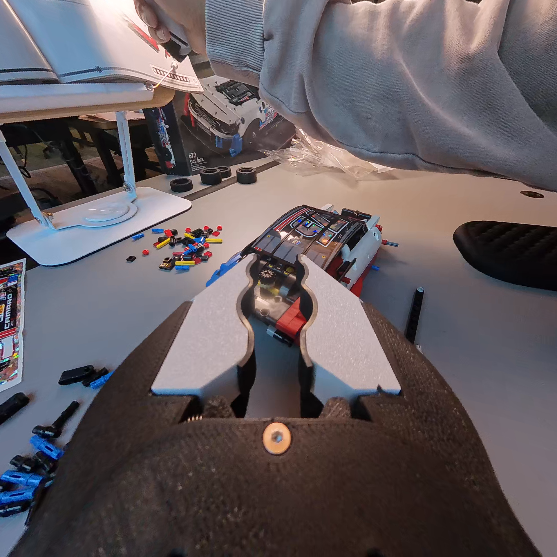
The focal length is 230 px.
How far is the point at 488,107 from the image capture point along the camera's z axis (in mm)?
194

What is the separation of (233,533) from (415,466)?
36mm

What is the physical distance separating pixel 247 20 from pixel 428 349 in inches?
13.60

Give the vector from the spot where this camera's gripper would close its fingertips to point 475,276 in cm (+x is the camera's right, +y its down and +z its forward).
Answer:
(23.0, 1.3, 12.0)

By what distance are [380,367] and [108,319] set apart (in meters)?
0.248

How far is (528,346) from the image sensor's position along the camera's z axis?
203mm

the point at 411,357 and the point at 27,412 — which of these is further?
the point at 27,412

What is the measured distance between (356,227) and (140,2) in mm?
315

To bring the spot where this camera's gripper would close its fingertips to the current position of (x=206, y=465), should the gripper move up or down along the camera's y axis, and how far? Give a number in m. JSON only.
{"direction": "down", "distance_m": 0.051}

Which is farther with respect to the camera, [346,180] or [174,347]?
[346,180]

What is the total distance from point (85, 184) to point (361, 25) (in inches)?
77.89

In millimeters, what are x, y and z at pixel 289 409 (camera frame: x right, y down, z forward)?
(8, 93, 165)

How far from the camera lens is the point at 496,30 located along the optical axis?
17.4 cm

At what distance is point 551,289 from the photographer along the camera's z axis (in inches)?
9.99

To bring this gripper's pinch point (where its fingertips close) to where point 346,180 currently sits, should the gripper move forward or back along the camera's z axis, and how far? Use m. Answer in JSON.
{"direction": "forward", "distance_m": 0.362}

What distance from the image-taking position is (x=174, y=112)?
0.456m

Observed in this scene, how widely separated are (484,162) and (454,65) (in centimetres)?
8.5

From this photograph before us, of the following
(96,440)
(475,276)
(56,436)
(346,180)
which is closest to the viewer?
(96,440)

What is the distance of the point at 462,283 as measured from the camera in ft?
0.865

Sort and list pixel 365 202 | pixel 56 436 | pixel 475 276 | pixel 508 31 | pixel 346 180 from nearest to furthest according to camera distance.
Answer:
1. pixel 56 436
2. pixel 508 31
3. pixel 475 276
4. pixel 365 202
5. pixel 346 180

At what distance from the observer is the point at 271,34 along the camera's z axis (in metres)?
0.222

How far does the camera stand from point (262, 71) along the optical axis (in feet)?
0.792

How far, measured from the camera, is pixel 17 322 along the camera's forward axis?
22.0 centimetres

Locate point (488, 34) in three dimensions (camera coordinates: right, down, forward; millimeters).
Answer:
(158, -183, 176)

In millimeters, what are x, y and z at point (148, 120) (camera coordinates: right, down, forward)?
(-261, -318, 470)

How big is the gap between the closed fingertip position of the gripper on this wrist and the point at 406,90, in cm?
19.8

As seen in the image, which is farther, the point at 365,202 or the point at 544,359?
the point at 365,202
